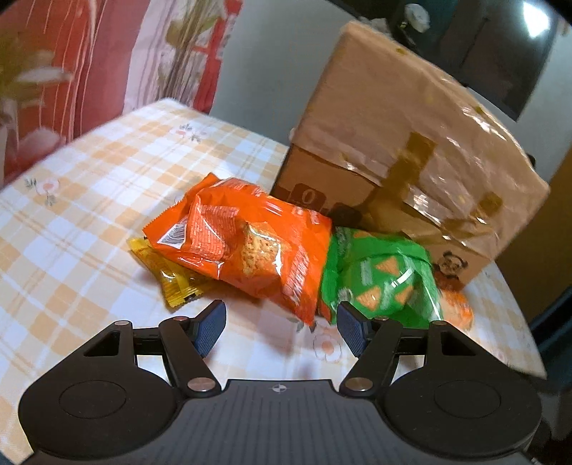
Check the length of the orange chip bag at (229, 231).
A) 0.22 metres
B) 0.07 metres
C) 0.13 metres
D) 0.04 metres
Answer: C) 0.13 metres
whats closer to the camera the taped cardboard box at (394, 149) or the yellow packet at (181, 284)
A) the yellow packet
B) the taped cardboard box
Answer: A) the yellow packet
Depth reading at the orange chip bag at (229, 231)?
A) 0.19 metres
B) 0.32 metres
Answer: A) 0.19 metres
